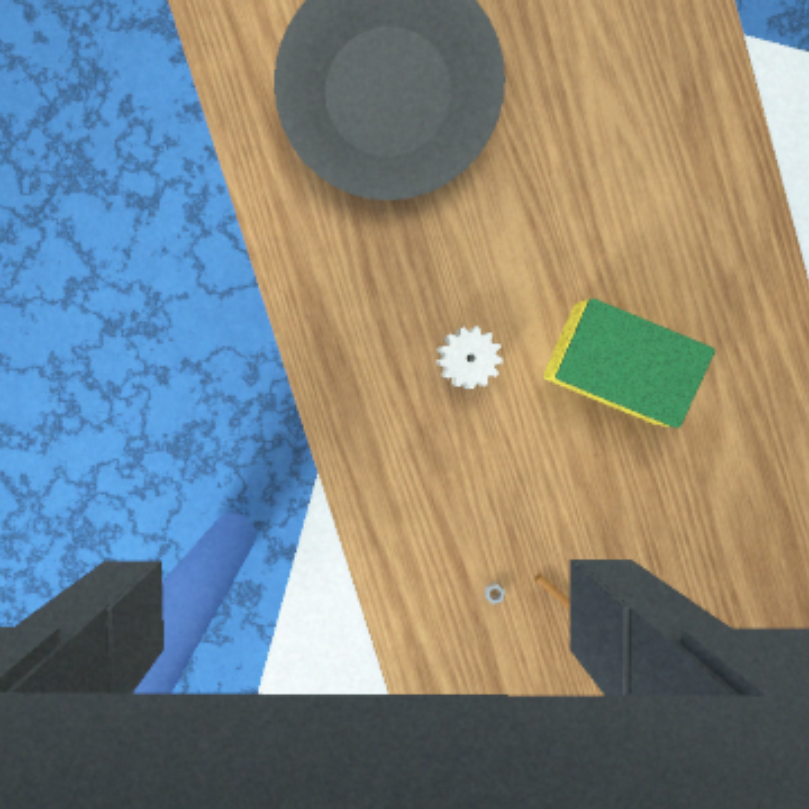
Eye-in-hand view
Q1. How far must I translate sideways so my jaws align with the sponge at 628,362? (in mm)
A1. right 176 millimetres

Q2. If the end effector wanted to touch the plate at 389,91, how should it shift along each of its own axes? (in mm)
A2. right 19 millimetres; up 249 millimetres; forward 297 millimetres

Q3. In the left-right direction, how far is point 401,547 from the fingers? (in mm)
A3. right 29 millimetres

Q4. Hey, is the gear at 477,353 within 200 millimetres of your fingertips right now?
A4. no

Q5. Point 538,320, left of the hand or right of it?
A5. right

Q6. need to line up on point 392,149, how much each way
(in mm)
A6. right 21 millimetres; up 209 millimetres

